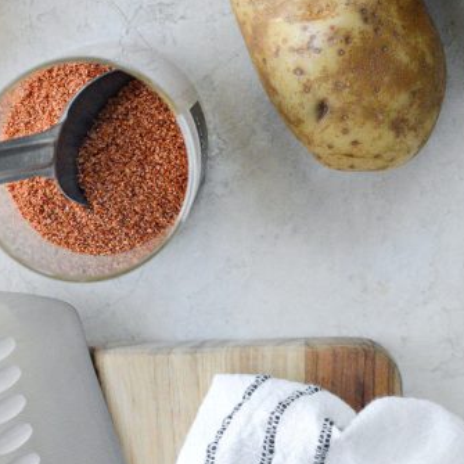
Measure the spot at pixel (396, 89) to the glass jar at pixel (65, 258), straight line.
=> 138 mm.
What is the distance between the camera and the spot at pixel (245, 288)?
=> 710 mm.
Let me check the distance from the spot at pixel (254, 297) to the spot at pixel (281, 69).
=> 110 mm.
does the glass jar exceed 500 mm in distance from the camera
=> Yes.
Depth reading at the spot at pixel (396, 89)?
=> 647 mm.
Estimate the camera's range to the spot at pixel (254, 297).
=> 710 mm.
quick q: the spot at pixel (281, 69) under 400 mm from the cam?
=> No.
